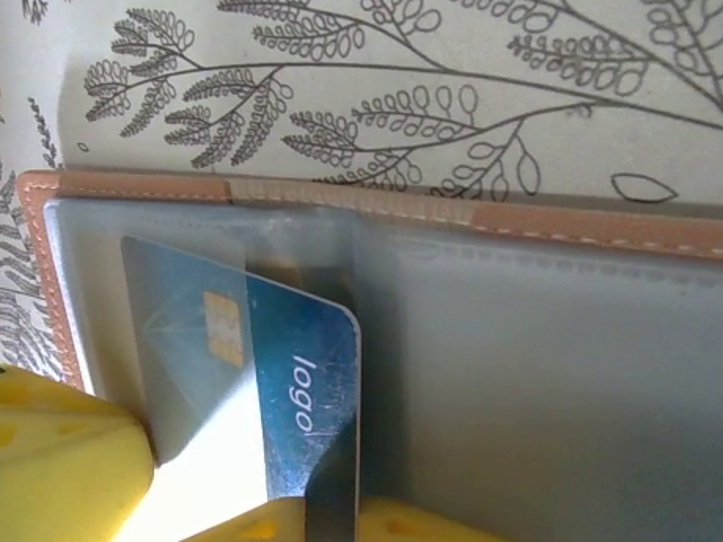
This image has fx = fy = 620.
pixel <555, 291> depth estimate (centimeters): 7.4
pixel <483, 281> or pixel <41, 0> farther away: pixel <41, 0>
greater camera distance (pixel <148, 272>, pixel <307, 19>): pixel <148, 272>
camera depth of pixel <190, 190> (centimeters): 10.4
